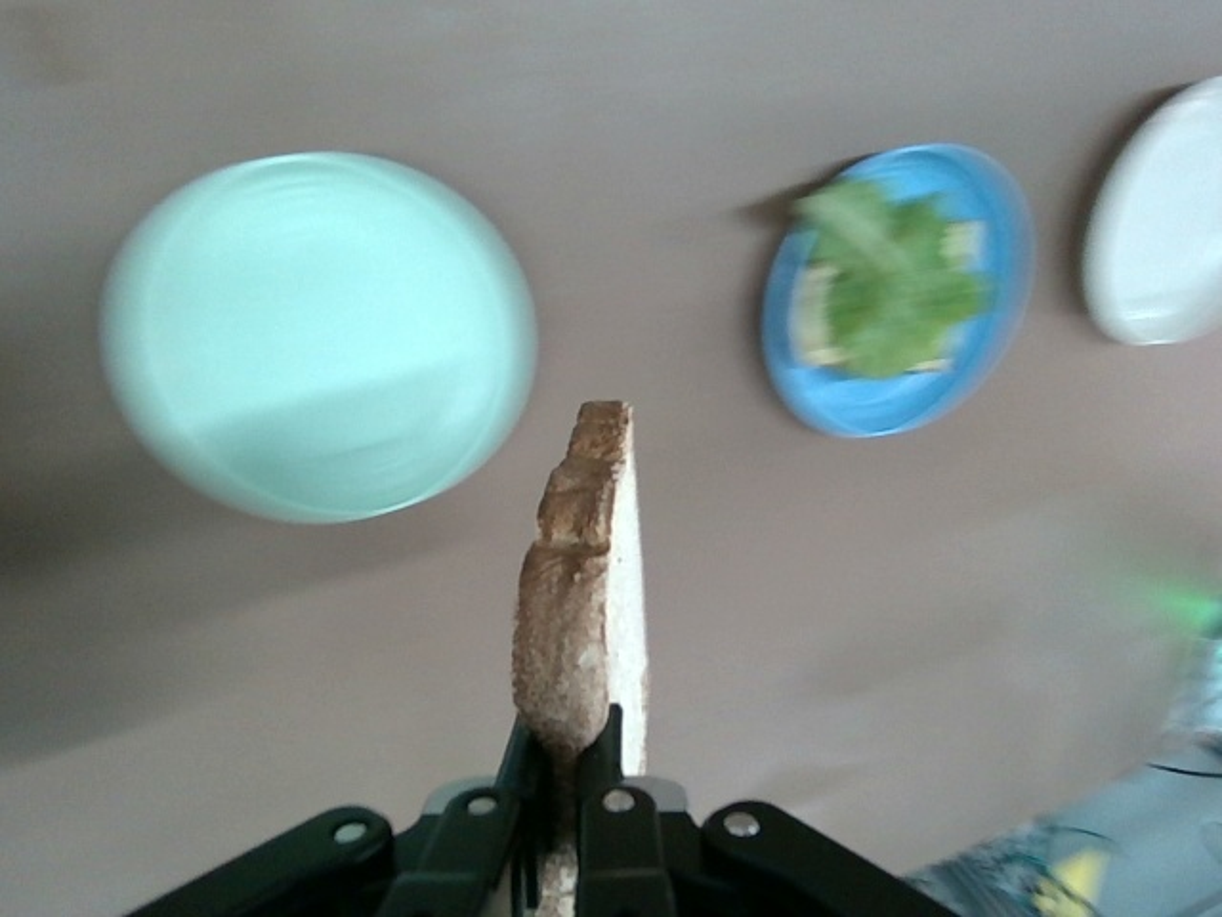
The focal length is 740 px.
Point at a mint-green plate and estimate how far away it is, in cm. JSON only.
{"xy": [319, 316], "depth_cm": 40.2}
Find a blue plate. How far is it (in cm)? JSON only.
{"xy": [837, 402], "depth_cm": 54.4}
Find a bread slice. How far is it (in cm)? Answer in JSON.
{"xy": [579, 629], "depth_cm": 13.8}
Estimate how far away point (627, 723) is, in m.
0.16
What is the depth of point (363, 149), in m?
0.38
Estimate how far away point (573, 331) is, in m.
0.46
